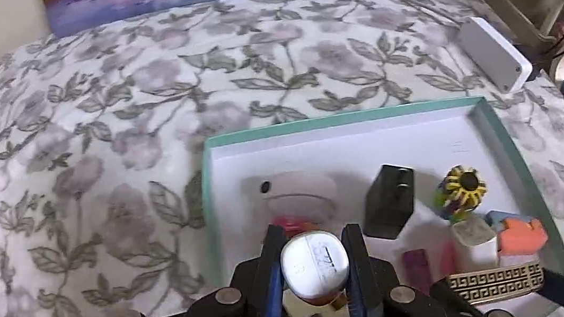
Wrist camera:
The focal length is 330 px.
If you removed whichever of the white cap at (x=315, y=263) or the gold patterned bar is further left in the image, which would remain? the gold patterned bar
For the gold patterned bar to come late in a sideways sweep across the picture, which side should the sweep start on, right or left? left
